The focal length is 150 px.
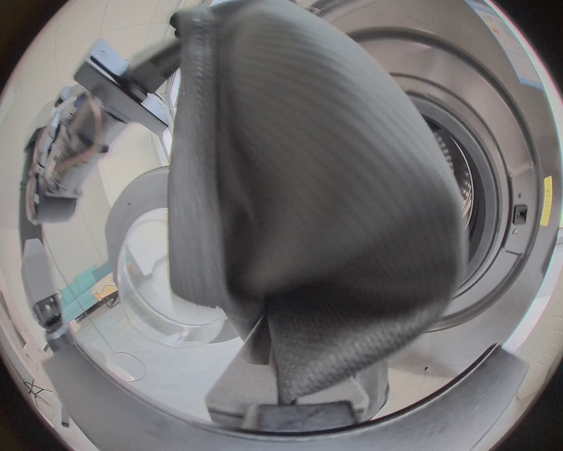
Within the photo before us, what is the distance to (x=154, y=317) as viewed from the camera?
283 mm

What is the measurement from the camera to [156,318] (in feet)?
0.94
